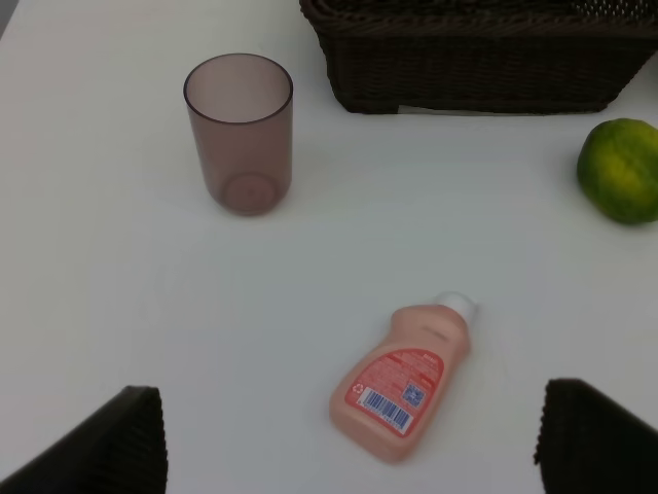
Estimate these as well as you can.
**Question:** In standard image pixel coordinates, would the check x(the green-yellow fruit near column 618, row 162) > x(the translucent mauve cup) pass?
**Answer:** Yes

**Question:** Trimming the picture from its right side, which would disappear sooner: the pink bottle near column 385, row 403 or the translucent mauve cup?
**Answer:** The pink bottle

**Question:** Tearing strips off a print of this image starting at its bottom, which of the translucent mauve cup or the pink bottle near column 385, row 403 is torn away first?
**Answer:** The pink bottle

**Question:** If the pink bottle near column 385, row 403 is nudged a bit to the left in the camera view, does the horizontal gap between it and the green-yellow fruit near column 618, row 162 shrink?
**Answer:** No

